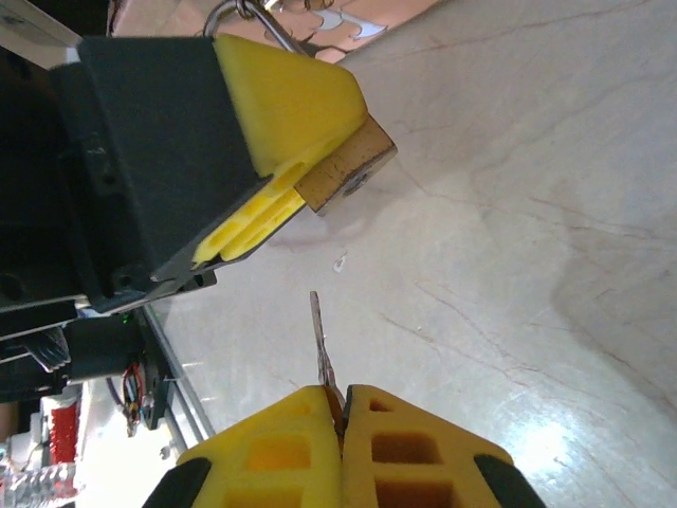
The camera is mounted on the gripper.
> Distance of the spot at pixel x=615, y=198 relative to the spot at pixel x=562, y=191, in centimeters? Use a full sentence.
The spot at pixel x=562, y=191 and the spot at pixel x=615, y=198 are 1.3 centimeters apart.
> Distance of the spot at pixel x=614, y=210 relative to the spot at pixel x=366, y=74, in centimeters? Use a full sentence.
The spot at pixel x=366, y=74 and the spot at pixel x=614, y=210 are 11.0 centimeters apart.
> Distance of the spot at pixel x=377, y=484 relative to the spot at pixel x=585, y=25, in centimeters? Use a full sentence.
The spot at pixel x=585, y=25 and the spot at pixel x=377, y=484 are 11.8 centimeters apart.
> For this image, is the spot at pixel x=585, y=25 less than 7.3 centimeters away from the camera?
No
> Which is at less depth: the spot at pixel x=377, y=484 or the spot at pixel x=579, y=476? Use a full sentence.
The nearer to the camera, of the spot at pixel x=377, y=484 and the spot at pixel x=579, y=476, is the spot at pixel x=377, y=484.
> How far off is the spot at pixel x=366, y=74 from whoever took this picture, in centimeters? Use a full sentence.
The spot at pixel x=366, y=74 appears at a camera distance of 17.1 centimeters.
> At what distance from the camera does the spot at pixel x=614, y=210 appear, in centimeters? Use a full sentence.
The camera sees the spot at pixel x=614, y=210 at a depth of 10.0 centimeters.
> For this image, determine the depth of the spot at pixel x=615, y=198. I need it in centimeters. Use a full sentence.
Looking through the camera, the spot at pixel x=615, y=198 is about 10.0 centimeters away.
